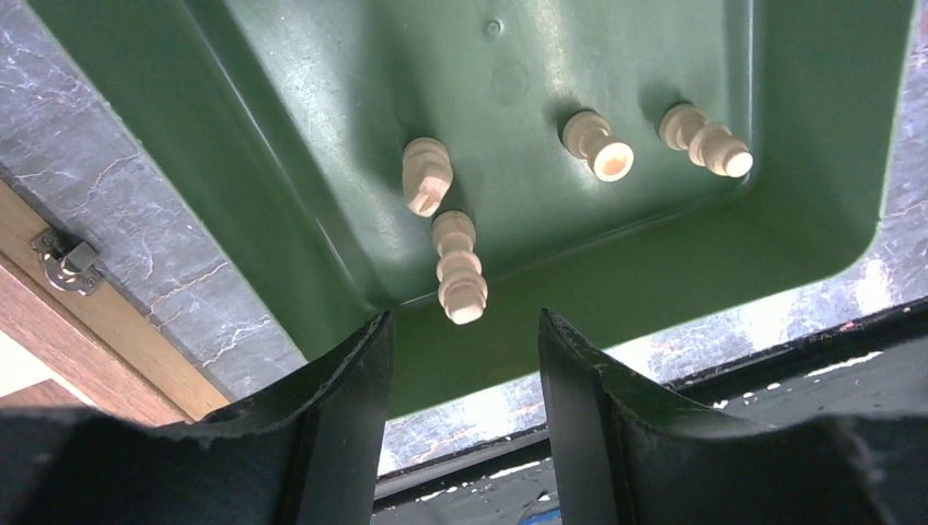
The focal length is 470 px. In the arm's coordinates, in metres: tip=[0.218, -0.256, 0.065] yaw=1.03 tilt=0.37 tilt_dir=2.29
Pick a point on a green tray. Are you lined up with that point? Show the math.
Green tray: pixel (271, 95)
Spot straight below the gripper: (465, 317)
Gap right in the picture: about -0.059 m
Gap up in the picture: about 0.060 m
Picture right, in the arm's axes = (cos(yaw), sin(yaw)) = (cos(1.03), sin(1.03)) = (0.515, 0.857)
Picture up, in the arm's axes = (-sin(yaw), cos(yaw)) = (-0.857, 0.515)
Move = gap right * picture right + gap up * picture up = -0.059 * (0.515, 0.857) + 0.060 * (-0.857, 0.515) = (-0.082, -0.020) m
New position = tip + move = (0.218, -0.256) + (-0.082, -0.020) = (0.136, -0.276) m
Length of the move = sqrt((-0.082)^2 + (-0.020)^2) = 0.084 m
Lined up (within 0.02 m)? 0.084 >= 0.02, so no
